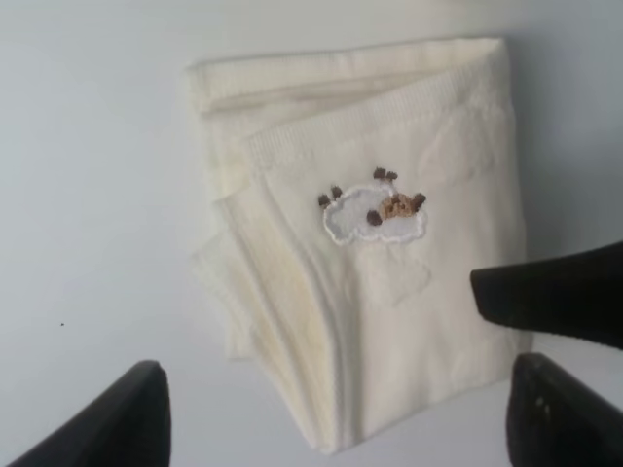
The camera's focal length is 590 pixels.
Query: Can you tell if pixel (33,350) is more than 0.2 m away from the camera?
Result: Yes.
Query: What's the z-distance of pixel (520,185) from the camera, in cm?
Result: 26.1 cm.
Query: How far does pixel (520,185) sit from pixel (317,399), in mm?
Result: 133 mm.
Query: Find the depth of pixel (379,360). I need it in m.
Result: 0.266 m.
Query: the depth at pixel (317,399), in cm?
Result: 27.5 cm.
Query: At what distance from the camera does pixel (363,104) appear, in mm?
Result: 238 mm.
